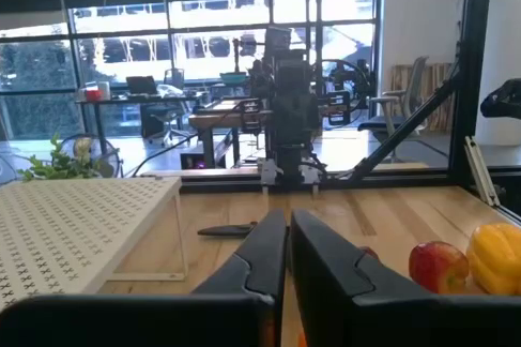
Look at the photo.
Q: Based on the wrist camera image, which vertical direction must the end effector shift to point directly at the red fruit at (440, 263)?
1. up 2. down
2. down
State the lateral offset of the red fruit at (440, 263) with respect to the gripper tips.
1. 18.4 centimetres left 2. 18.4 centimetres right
2. 18.4 centimetres right
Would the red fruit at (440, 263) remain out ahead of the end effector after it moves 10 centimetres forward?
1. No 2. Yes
2. Yes
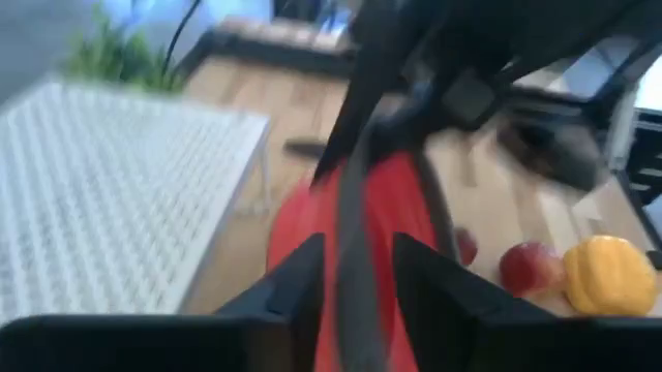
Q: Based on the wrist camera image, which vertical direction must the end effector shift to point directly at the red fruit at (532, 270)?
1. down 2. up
1. down
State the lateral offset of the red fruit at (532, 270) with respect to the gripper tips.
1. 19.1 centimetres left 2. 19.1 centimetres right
2. 19.1 centimetres right
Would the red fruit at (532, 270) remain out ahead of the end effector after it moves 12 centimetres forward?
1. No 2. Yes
2. Yes
